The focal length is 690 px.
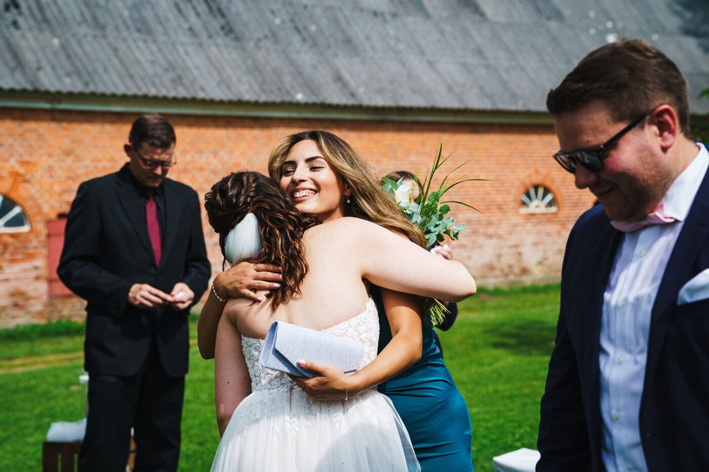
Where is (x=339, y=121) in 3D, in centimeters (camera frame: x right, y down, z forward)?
(-35, -266, 1589)

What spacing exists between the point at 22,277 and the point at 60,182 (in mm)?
1959

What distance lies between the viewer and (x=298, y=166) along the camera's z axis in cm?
300

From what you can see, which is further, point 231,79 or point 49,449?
point 231,79

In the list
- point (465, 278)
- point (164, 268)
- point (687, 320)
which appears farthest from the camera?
point (164, 268)

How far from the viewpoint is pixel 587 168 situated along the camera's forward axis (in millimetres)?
1892

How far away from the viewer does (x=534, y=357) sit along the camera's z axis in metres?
9.87

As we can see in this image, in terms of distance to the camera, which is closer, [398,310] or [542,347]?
[398,310]

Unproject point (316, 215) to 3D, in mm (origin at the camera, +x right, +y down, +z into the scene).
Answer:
(-165, -91, 3006)

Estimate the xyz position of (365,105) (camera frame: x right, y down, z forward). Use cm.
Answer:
(26, -298, 1567)

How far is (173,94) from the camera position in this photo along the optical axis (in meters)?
14.0

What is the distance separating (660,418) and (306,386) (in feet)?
3.88

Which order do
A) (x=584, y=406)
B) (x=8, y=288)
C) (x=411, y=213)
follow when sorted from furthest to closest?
(x=8, y=288) > (x=411, y=213) > (x=584, y=406)

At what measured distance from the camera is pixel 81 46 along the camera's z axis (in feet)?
46.4

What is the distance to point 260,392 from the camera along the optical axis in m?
2.69

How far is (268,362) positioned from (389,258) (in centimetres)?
63

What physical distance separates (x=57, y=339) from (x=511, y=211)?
11216mm

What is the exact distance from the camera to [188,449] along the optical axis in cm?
634

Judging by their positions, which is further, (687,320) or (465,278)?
(465,278)

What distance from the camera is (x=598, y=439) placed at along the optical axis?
203cm

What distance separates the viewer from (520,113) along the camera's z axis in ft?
58.2

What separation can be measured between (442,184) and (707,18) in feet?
74.1

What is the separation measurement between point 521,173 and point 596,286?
16.4 metres
